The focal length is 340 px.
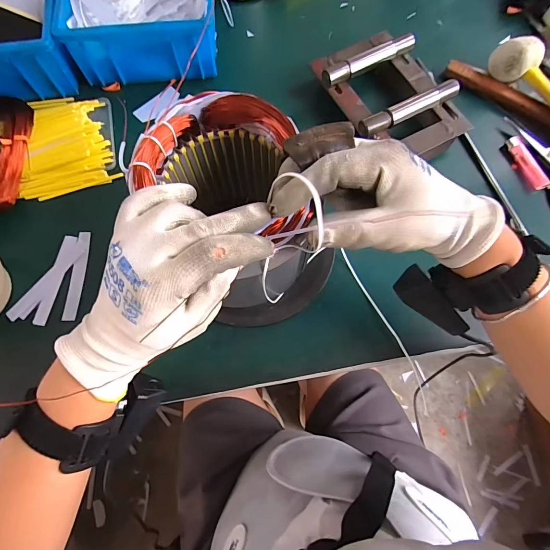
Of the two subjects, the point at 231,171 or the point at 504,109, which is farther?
the point at 504,109

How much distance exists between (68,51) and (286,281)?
42.1 centimetres

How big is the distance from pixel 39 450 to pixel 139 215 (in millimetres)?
168

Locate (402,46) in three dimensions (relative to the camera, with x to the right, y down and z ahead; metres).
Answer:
(0.171, -0.307, 0.450)

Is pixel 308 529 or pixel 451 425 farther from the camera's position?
pixel 451 425

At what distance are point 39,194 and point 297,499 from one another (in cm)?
48.8

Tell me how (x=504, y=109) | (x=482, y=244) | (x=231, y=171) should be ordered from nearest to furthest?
(x=482, y=244)
(x=231, y=171)
(x=504, y=109)

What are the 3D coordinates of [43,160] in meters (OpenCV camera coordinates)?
(-0.295, -0.145, 0.427)

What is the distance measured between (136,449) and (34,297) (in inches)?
33.00

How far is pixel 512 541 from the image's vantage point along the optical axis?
95.9cm

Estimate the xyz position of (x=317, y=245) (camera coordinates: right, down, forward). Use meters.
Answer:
(0.027, -0.019, 0.214)

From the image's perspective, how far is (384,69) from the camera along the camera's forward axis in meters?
0.485

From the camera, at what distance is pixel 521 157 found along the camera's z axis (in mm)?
442

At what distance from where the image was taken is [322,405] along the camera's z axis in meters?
0.562

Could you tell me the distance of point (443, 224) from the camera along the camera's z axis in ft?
0.716

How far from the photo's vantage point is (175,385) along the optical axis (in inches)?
14.12

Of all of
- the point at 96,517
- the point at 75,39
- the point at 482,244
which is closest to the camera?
the point at 482,244

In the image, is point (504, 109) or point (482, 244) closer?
point (482, 244)

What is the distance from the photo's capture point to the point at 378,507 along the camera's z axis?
34.1 cm

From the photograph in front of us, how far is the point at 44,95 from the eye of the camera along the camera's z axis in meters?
0.479

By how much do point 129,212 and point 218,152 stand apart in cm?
11.5

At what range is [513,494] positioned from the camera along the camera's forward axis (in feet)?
3.309

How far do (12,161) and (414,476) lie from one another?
0.685 meters
